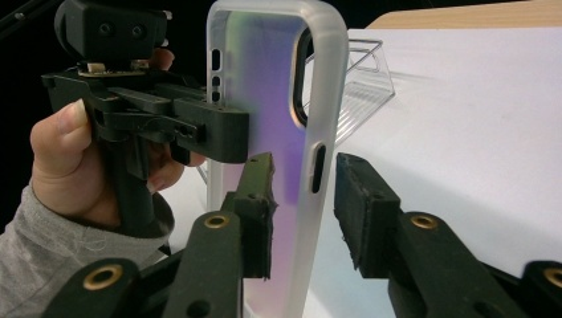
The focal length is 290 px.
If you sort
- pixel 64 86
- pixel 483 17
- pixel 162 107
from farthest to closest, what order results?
pixel 483 17, pixel 64 86, pixel 162 107

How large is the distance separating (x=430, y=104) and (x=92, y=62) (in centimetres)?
32.2

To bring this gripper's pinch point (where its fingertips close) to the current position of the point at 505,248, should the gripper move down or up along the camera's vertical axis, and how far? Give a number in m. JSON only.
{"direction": "down", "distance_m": 0.054}

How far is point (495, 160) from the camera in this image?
238 millimetres

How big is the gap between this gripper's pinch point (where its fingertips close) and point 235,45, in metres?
0.08

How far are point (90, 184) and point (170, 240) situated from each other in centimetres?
21.4

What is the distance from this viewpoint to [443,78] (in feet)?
1.12

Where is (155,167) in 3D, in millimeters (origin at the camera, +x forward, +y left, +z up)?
(211, 92, -7)

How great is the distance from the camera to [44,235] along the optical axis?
0.20 metres

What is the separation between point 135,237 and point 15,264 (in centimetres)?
8.4

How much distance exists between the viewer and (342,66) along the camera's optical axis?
9.3cm

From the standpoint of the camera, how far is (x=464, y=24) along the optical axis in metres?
0.43

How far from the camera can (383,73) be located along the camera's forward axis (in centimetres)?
39.6

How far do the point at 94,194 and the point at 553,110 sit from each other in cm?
37.2

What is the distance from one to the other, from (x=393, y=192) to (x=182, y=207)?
408 millimetres

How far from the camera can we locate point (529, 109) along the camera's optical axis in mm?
256

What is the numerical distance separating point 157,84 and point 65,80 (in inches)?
2.01

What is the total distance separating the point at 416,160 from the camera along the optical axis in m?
0.28

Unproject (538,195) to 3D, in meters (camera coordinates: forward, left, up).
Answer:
(0.203, -0.184, -0.026)

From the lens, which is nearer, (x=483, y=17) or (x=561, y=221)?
(x=561, y=221)

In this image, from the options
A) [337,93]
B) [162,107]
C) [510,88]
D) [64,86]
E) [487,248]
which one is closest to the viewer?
[337,93]

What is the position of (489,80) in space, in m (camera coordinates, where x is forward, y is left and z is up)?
(0.303, -0.222, 0.083)

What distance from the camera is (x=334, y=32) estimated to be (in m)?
0.09

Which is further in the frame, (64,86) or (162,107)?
(64,86)

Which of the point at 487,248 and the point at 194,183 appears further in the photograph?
the point at 194,183

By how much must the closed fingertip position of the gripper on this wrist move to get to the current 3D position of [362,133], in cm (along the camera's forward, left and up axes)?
(23.5, -9.0, 3.7)

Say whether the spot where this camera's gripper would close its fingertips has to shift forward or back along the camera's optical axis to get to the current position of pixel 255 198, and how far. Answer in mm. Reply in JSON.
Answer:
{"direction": "back", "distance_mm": 39}
